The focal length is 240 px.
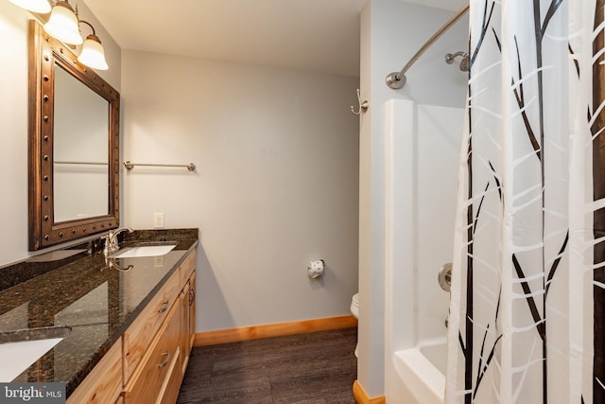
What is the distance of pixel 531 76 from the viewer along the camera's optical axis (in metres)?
0.57

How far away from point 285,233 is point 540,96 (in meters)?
1.88

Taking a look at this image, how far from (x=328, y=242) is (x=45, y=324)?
1.88 m

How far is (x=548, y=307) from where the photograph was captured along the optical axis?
535 millimetres

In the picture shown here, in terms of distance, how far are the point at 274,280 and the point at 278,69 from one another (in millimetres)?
1893

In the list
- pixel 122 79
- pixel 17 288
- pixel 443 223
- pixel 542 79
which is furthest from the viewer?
pixel 122 79

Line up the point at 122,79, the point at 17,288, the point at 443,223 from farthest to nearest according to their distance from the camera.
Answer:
the point at 122,79 > the point at 443,223 > the point at 17,288

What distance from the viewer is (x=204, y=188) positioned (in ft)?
6.79

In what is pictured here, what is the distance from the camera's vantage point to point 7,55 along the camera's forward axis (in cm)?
101

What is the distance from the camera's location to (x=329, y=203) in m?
2.31

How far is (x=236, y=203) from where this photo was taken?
6.98ft

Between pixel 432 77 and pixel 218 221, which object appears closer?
pixel 432 77

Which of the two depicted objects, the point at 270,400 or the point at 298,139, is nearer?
the point at 270,400

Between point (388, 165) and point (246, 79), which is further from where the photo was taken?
point (246, 79)

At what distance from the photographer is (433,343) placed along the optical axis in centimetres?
143

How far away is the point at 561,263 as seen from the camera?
521mm

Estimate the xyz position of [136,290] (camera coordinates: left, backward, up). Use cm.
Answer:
(64, -94, -34)

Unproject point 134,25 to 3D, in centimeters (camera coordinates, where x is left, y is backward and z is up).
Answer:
(114, -166, 120)

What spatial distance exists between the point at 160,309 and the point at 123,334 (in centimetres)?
34

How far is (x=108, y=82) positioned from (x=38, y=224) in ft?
3.73

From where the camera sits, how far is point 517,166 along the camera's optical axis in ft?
1.88

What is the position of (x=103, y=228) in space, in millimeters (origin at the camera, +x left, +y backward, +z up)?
(1350, -1659, -180)

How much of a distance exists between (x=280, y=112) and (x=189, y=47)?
0.84m
